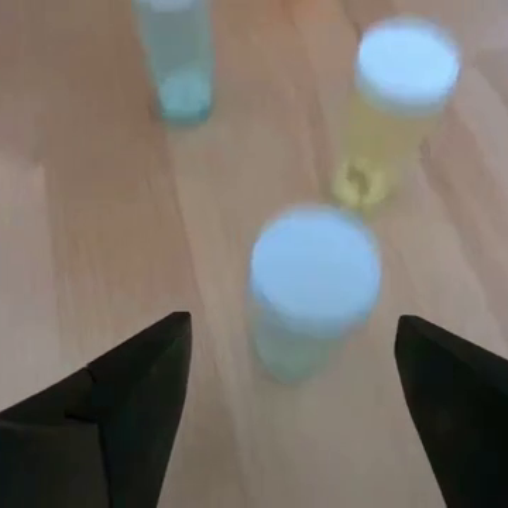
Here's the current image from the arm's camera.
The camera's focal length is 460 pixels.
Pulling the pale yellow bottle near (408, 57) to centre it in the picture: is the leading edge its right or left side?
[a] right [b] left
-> b
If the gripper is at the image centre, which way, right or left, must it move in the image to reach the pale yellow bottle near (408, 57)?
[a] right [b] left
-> a
